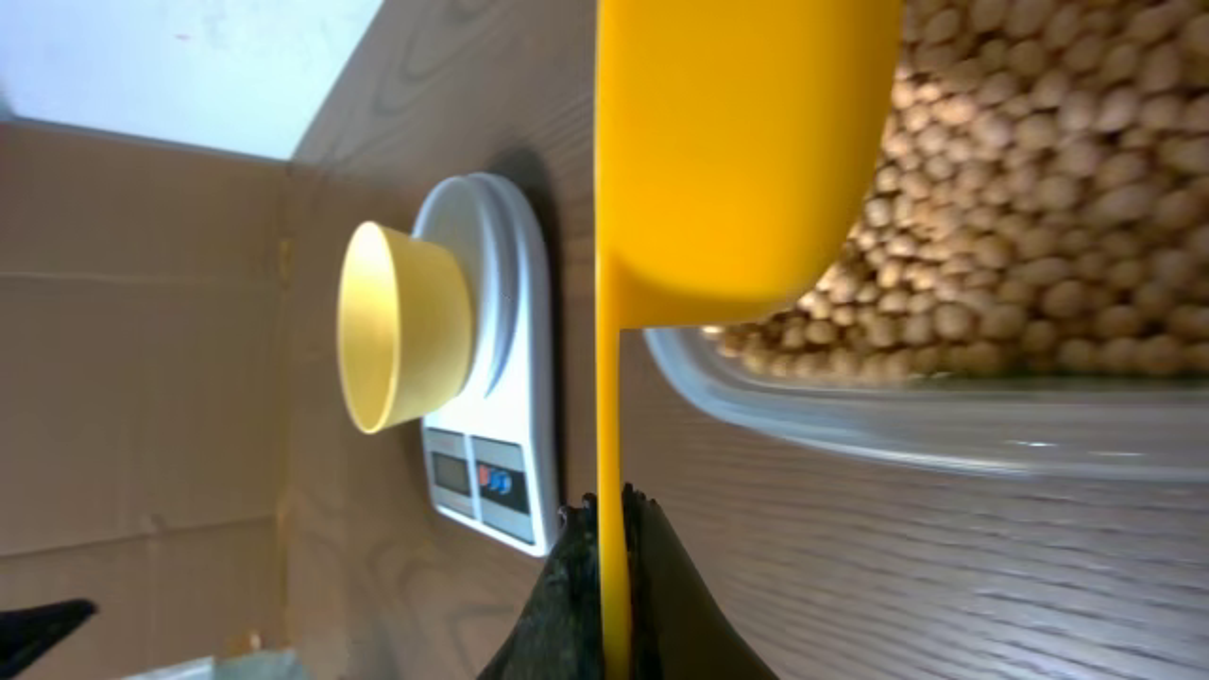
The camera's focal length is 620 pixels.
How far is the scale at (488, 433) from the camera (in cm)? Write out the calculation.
Actual span ≈ 21.2 cm
Edge pixels: (476, 174), (493, 536)
Span in pixels = sqrt((493 - 476)^2 + (536 - 174)^2) = 362 px
Distance = focal length * actual span / span in pixels = 620 * 21.2 / 362 = 36.3 cm
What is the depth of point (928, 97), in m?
0.128
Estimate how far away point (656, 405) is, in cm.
27.2
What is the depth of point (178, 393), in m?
0.939
